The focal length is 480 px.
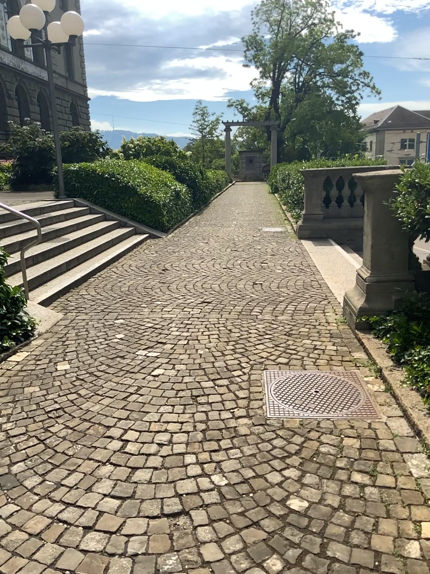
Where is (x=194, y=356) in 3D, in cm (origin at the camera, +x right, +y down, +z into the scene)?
(-15, 60, 379)

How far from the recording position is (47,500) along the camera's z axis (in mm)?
2197

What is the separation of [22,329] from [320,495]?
3.13 m

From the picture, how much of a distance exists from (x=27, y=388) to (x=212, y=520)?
188 cm

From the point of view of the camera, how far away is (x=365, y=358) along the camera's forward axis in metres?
3.76

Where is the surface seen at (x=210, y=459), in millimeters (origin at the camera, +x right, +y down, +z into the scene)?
(-19, 935, 2490)

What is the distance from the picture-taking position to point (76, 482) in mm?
2312

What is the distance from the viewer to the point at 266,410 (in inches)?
116

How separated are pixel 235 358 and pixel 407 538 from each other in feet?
6.37

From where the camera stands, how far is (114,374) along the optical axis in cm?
353

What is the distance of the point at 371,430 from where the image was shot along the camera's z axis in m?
2.71

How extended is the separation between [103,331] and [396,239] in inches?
112

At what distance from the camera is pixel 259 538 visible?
195cm

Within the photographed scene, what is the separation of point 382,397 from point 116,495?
1.81m

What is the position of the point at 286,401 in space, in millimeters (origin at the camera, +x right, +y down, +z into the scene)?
(467, 776, 3066)

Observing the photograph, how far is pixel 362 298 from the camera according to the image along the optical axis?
4.41 metres

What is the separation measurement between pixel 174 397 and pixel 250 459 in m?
0.83

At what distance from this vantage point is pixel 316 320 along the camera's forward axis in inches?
178
